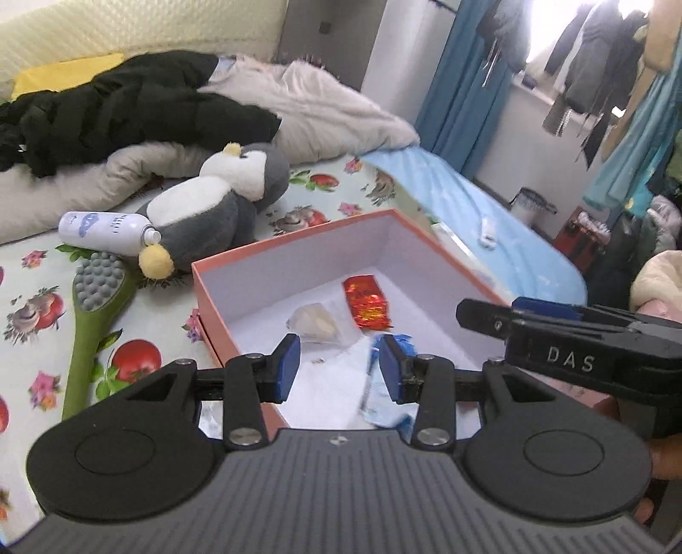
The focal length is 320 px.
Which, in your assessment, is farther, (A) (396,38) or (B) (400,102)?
(B) (400,102)

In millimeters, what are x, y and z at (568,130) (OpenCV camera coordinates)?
(1587, -966, 1648)

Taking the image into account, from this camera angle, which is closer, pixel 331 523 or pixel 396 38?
pixel 331 523

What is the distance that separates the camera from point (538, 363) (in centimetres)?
13.1

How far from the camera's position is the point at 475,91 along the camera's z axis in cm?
195.3

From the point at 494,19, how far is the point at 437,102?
120.0cm

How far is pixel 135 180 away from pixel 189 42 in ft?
4.788

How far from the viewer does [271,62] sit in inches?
68.73

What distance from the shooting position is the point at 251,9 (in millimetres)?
1394

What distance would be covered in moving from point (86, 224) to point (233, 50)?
1.734 m

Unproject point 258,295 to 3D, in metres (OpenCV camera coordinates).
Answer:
(-0.107, 0.034, 0.412)

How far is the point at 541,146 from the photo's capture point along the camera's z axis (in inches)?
74.31

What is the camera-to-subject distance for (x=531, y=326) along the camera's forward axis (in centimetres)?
13.7

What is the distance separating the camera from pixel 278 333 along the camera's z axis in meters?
0.415

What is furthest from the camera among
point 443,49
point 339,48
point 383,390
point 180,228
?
point 443,49

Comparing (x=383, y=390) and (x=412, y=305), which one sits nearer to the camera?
(x=383, y=390)

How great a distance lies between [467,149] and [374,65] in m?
0.994

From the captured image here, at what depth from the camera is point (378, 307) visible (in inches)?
18.20

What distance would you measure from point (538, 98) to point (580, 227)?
41.79 inches

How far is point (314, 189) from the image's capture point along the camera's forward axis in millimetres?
702

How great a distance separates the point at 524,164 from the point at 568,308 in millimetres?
2399

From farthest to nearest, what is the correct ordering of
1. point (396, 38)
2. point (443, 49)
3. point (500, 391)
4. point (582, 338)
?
point (443, 49) > point (396, 38) > point (582, 338) > point (500, 391)

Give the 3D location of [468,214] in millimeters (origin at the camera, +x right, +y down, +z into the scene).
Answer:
(339, -145, 792)
